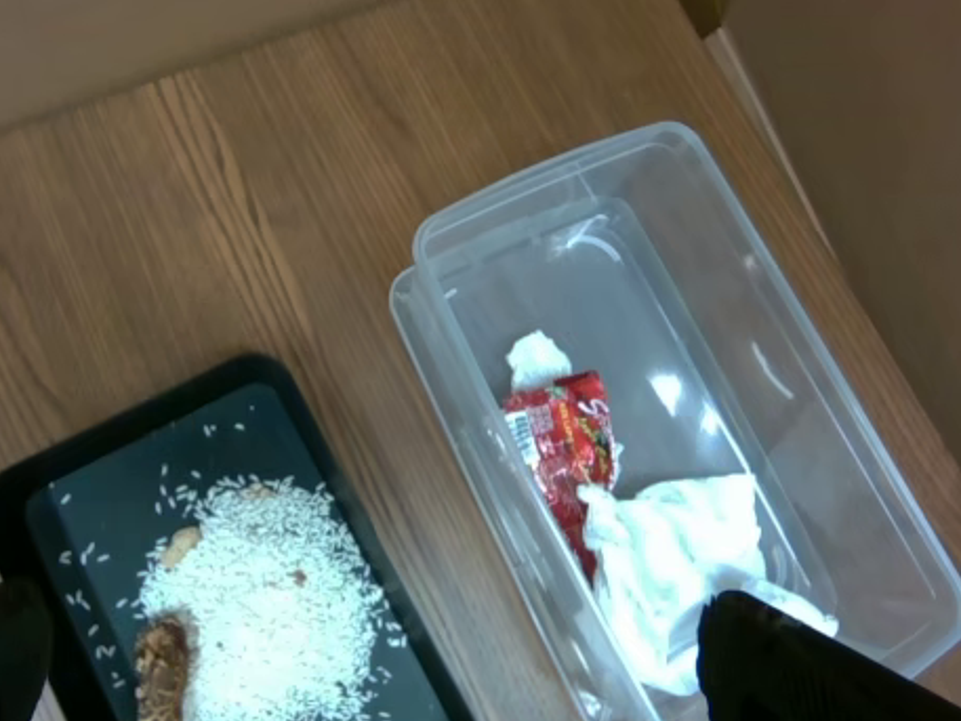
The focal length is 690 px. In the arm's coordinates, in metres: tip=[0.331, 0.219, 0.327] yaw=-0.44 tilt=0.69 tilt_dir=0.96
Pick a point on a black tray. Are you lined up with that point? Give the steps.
Black tray: at (74, 499)
Going straight down, the gripper lands at: (298, 551)
Offset right in the image ≈ -0.133 m
Offset up in the image ≈ 0.028 m
Image right, in the arm's axes = (cos(yaw), sin(yaw)) = (cos(-0.44), sin(-0.44)) = (0.905, -0.426)
Image up, in the arm's axes = (-sin(yaw), cos(yaw)) = (0.426, 0.905)
Move = offset right × image right + offset up × image up = -0.133 × (0.905, -0.426) + 0.028 × (0.426, 0.905) = (-0.108, 0.082) m
New position = tip + move = (0.331, 0.219) + (-0.108, 0.082) = (0.223, 0.301) m
Distance to move = √((-0.108)² + 0.082²) = 0.136 m
Lined up (within 0.02 m)? 0.136 ≥ 0.02, so no
